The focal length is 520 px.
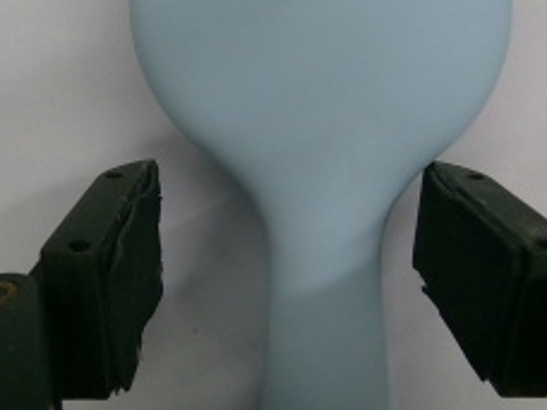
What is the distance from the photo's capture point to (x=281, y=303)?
3.34 inches

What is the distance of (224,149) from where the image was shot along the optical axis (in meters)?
0.084

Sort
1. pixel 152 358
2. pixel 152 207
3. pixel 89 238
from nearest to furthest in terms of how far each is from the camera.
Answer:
pixel 89 238
pixel 152 207
pixel 152 358

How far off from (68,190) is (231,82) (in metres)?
0.059

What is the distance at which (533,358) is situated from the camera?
7.5cm

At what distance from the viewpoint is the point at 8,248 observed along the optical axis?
0.117 m

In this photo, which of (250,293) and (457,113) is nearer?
(457,113)

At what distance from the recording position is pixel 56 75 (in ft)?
0.409

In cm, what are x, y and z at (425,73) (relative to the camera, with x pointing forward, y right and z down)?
(8.2, 2.4, -2.1)

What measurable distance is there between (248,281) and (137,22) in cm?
6.2

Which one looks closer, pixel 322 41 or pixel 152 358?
pixel 322 41

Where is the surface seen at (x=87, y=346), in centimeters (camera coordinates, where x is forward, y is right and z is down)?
(7.1, -2.6, 1.9)

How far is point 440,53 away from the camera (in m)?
0.082

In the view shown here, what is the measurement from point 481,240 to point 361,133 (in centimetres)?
2.4

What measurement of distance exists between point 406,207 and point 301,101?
0.170 feet

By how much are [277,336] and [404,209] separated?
2.07 inches

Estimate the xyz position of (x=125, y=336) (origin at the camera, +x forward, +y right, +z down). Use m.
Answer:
(0.077, -0.022, 0.020)

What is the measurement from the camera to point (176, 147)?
12.4 cm

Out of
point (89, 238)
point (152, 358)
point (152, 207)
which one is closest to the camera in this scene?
point (89, 238)

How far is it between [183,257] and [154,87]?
0.154ft

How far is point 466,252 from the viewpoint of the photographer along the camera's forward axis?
0.083m

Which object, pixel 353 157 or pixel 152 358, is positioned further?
pixel 152 358

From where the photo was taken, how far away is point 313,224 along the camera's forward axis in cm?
8.3
